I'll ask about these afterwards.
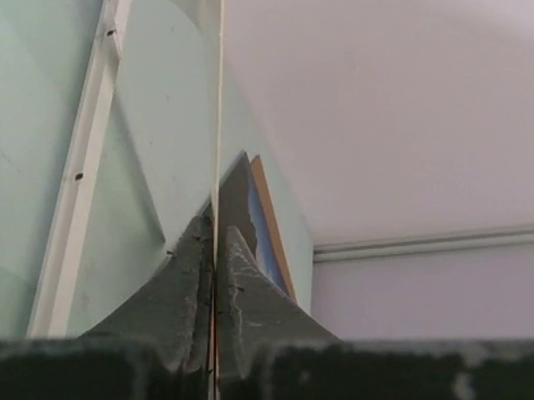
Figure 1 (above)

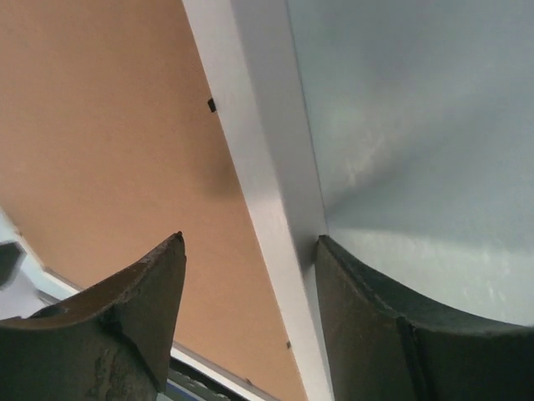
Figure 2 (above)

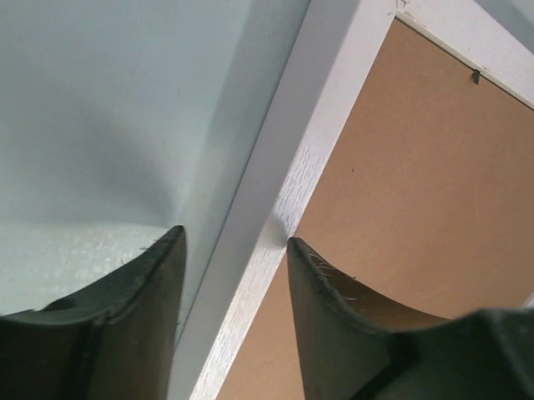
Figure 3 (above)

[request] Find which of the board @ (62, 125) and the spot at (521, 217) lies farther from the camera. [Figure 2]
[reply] the board @ (62, 125)
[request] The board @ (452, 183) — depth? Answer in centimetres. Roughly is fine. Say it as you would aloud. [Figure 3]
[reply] twenty-three centimetres
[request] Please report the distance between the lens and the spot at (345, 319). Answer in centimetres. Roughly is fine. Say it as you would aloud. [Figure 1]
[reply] one hundred eight centimetres
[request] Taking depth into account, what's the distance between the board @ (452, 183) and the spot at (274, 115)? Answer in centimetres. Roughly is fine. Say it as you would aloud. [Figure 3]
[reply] fourteen centimetres
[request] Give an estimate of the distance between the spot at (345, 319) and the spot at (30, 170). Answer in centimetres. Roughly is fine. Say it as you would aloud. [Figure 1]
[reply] seventy-nine centimetres
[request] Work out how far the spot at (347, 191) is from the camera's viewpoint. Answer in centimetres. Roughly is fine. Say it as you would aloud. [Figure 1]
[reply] ninety-nine centimetres
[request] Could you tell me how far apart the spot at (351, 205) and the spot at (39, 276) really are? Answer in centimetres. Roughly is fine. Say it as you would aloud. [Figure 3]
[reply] fourteen centimetres
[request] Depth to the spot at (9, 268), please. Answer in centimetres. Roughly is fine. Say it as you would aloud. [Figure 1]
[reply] thirty-six centimetres
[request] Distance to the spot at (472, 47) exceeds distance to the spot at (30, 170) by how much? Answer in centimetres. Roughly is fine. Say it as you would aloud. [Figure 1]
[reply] thirty-four centimetres
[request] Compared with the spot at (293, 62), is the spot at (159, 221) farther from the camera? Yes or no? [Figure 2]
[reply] yes
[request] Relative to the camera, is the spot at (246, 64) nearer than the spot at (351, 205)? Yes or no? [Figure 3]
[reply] yes
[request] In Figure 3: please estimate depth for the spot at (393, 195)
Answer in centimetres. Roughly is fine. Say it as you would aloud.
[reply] twenty centimetres
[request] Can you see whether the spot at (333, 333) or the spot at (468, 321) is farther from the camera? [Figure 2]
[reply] the spot at (333, 333)
